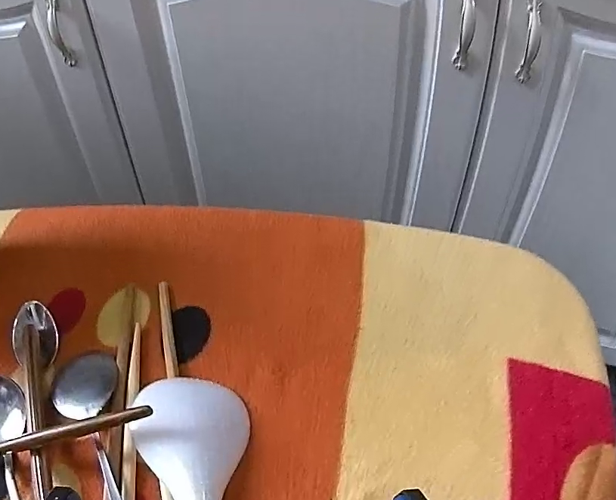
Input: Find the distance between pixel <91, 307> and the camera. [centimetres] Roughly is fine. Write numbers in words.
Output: Twenty-five centimetres.
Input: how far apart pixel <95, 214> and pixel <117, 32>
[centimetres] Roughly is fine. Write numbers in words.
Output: Thirty centimetres.
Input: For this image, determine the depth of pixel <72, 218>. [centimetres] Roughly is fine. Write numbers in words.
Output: Thirty-one centimetres.
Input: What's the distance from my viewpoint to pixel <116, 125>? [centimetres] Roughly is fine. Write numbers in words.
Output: Fifty-seven centimetres.
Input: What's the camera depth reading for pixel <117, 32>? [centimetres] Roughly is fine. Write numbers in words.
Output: Forty-eight centimetres.
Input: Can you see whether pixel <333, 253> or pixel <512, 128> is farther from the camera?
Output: Pixel <512, 128>.
